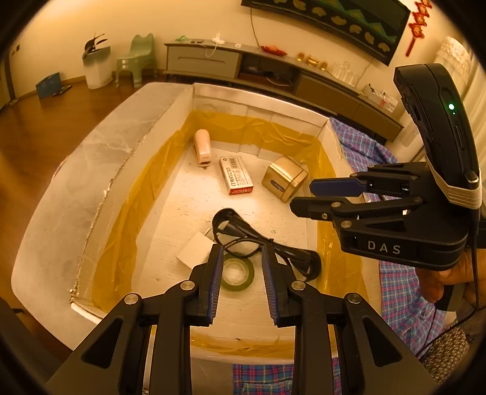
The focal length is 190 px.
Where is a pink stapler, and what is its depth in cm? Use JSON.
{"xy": [203, 147], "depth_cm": 28.2}
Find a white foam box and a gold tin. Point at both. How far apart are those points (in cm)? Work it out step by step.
White foam box: at (121, 146), depth: about 30.1 cm
Gold tin: at (284, 179), depth: about 26.3 cm
Offset in the image plane: about 30.2 cm
Depth offset = 30.1 - 26.3 = 3.8 cm
Straight-line distance = sqrt(offset in the image plane^2 + depth offset^2) = sqrt(30.2^2 + 3.8^2) = 30.4 cm
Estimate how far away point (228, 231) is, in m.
0.22
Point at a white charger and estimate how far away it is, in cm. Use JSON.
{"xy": [196, 251], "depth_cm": 20.3}
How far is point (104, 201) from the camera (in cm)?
11.0
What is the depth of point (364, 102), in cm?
117.8
